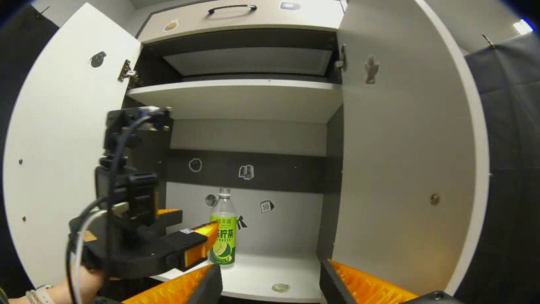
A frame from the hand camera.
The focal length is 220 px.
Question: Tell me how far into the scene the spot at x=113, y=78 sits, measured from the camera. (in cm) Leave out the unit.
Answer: 33.9

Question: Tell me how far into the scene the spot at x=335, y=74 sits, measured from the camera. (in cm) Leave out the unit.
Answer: 45.3

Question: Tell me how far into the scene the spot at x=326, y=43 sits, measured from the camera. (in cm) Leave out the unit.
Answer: 43.5

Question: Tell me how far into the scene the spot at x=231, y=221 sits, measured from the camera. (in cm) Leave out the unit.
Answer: 44.8

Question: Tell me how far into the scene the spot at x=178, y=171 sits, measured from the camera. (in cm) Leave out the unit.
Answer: 63.2

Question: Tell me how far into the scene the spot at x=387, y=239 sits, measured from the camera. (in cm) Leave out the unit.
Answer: 15.9

